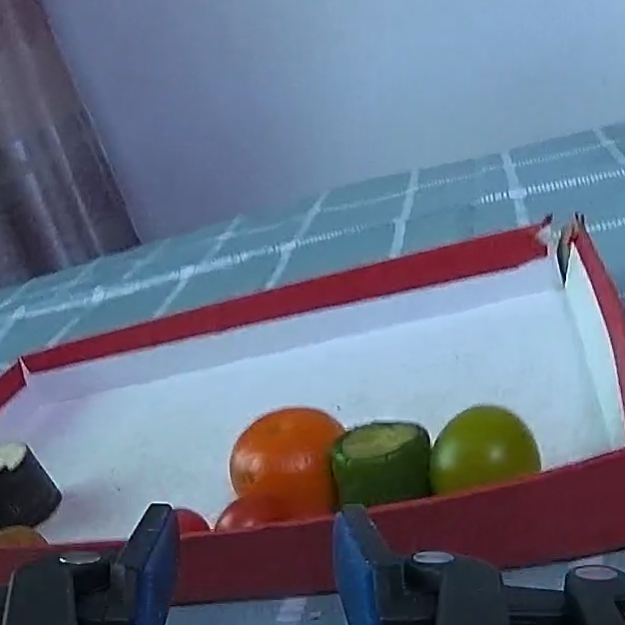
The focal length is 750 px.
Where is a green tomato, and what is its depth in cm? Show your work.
Pixel: (483, 446)
Edges: (431, 456), (531, 435)
Apparent size = sqrt((531 - 431)^2 + (456 - 435)^2) = 102 px
True size: about 3.1 cm
Depth = focal length * true size / apparent size = 750 * 3.1 / 102 = 22.8 cm
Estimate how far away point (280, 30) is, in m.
1.192
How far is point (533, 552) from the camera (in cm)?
19.1
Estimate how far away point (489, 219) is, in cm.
48.5
